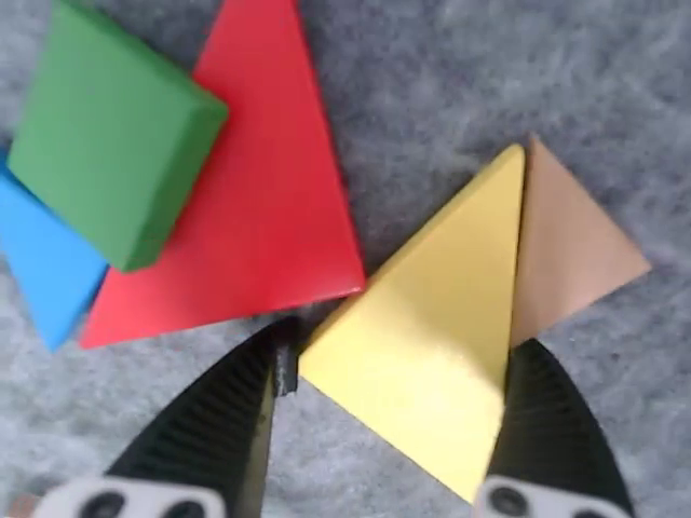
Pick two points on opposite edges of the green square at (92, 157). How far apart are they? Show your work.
True size ≈ 3.5 cm
Opposite edges: (62, 218), (148, 47)
Size in pixels = √((148 − 62)² + (218 − 47)²) = 191 px
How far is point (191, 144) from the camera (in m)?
0.08
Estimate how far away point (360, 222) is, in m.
0.10
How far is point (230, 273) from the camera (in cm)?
10.0
